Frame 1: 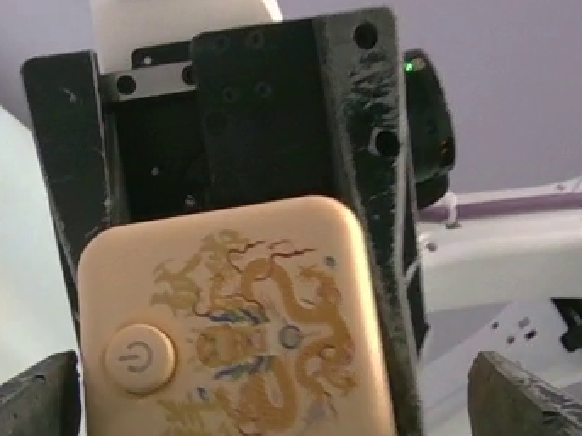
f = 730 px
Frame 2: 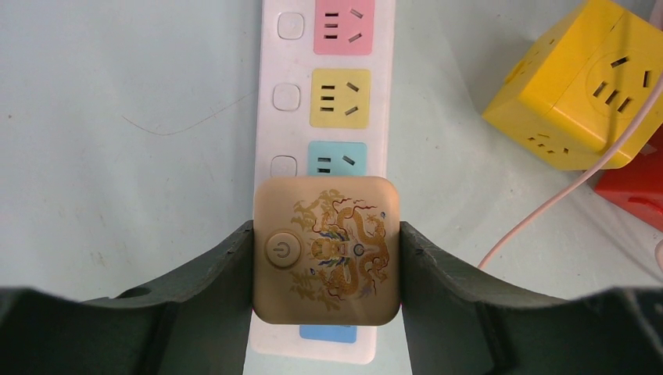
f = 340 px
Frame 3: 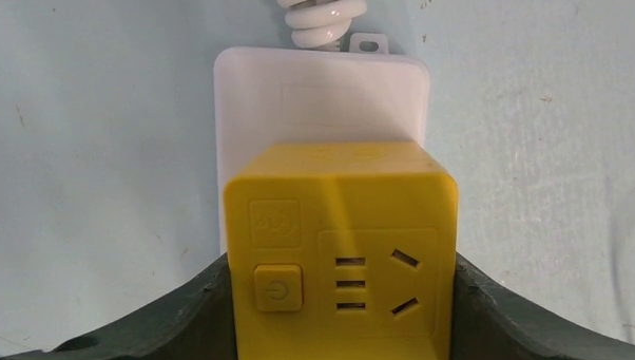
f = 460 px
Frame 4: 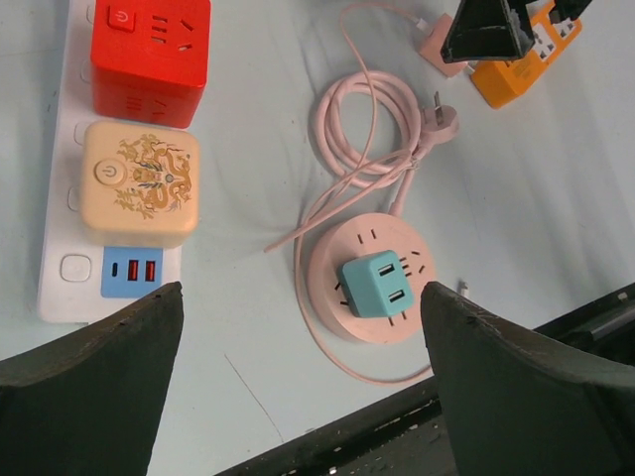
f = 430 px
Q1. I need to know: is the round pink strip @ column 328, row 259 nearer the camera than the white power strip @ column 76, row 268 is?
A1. no

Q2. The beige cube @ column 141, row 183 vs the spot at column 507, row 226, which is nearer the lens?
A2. the beige cube @ column 141, row 183

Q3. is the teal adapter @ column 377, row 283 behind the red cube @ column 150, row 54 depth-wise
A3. yes

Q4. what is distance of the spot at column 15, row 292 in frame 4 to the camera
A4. 254 mm

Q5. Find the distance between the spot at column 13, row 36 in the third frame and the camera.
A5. 195 mm

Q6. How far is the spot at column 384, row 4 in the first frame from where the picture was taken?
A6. 733 mm

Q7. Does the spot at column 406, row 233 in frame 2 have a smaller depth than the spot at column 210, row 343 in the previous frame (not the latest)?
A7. no

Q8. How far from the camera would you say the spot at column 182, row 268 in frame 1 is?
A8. 134 mm

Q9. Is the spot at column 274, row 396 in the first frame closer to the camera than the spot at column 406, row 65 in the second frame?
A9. yes

